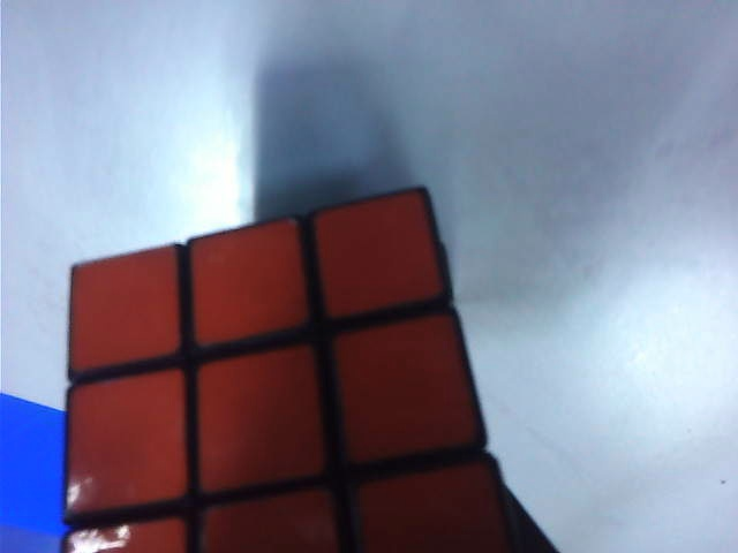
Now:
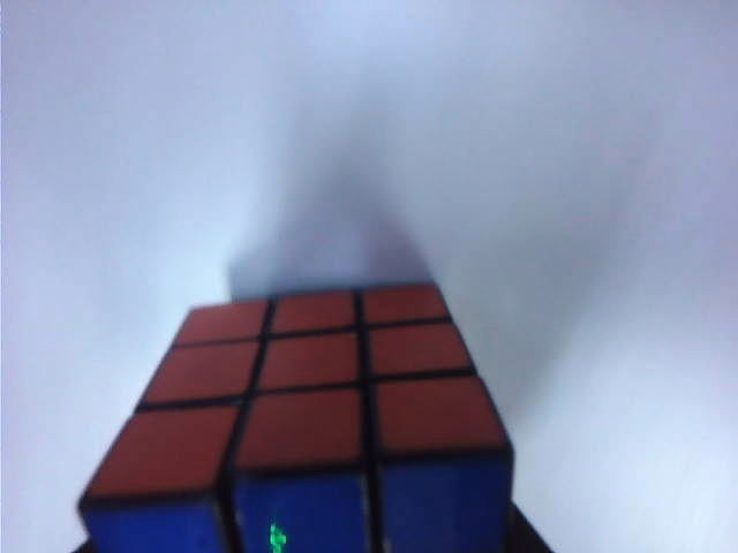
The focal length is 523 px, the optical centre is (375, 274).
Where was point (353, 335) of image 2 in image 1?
on the gripper
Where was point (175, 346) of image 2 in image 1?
on the gripper
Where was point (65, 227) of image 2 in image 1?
out of view
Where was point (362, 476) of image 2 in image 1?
moved
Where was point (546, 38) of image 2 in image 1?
out of view
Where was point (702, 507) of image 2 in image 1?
out of view
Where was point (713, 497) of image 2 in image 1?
out of view
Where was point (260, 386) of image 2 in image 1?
on the gripper
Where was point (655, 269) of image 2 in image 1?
out of view
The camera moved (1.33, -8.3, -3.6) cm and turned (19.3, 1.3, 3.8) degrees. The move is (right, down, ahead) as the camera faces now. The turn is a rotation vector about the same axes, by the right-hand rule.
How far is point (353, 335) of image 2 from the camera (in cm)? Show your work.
Same point in image 1: it moves with the camera, so can't triangulate
Estimated depth ~ 10.0 cm
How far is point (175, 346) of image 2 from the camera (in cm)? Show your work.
Same point in image 1: it moves with the camera, so can't triangulate
Estimated depth ~ 10.1 cm
